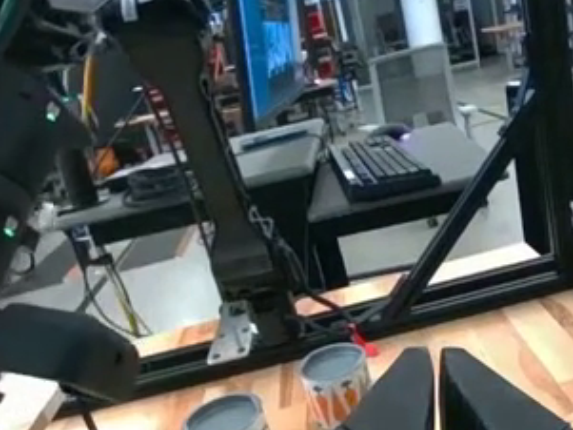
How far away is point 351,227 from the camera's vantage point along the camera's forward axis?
1.07 meters

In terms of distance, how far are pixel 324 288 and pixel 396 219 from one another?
0.20 meters

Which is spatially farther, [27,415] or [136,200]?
[136,200]

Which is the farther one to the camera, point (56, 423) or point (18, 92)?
point (56, 423)

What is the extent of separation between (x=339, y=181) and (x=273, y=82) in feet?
0.72

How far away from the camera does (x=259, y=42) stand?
1.09m

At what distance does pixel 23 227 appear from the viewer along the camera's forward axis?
11.53 inches

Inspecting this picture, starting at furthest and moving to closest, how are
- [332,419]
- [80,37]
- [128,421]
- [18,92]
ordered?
1. [128,421]
2. [332,419]
3. [80,37]
4. [18,92]

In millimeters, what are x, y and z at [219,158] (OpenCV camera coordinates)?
(-62, -54, 627)

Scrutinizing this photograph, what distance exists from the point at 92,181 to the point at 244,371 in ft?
2.02

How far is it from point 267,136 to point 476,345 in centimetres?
94.4

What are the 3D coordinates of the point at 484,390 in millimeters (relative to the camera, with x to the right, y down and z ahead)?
(27, 24, 81)

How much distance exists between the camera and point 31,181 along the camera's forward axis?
0.972 ft

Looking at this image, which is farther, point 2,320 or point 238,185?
point 238,185

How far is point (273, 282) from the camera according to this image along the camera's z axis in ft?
2.27

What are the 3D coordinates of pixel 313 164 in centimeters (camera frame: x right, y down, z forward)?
(5.2, -9.0, 113.8)

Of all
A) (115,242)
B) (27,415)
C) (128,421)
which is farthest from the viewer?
(115,242)

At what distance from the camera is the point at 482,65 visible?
507.3 centimetres

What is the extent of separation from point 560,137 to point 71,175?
0.86 meters

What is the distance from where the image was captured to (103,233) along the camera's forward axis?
114.1 cm

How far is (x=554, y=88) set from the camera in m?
0.63

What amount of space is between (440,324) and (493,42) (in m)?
4.83

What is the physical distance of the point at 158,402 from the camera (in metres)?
0.71
